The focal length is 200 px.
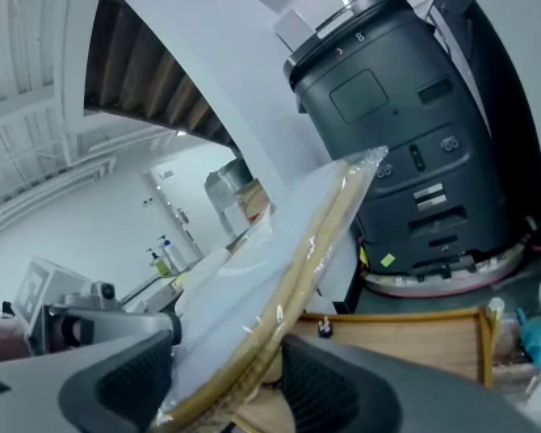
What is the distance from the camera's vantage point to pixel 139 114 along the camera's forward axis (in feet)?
6.120

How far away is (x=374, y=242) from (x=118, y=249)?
3.113m

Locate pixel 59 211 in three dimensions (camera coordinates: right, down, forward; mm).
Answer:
(-3003, -171, 1915)

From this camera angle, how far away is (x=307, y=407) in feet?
0.202

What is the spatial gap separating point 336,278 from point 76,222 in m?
3.312

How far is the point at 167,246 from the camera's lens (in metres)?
0.856

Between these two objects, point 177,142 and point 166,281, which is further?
point 177,142

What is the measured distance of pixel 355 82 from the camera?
57.0cm

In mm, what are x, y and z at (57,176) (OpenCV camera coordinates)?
(-2848, -669, 1775)

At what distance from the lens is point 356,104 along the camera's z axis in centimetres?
60.0

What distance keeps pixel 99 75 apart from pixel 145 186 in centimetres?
198.5

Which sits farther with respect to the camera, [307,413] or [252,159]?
[252,159]

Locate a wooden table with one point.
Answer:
(409, 345)

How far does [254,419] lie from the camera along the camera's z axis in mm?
259

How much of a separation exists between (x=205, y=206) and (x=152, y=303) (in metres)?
3.174

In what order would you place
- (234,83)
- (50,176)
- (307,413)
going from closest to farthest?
(307,413), (234,83), (50,176)

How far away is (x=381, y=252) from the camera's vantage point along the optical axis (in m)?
0.760

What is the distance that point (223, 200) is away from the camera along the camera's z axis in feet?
6.541
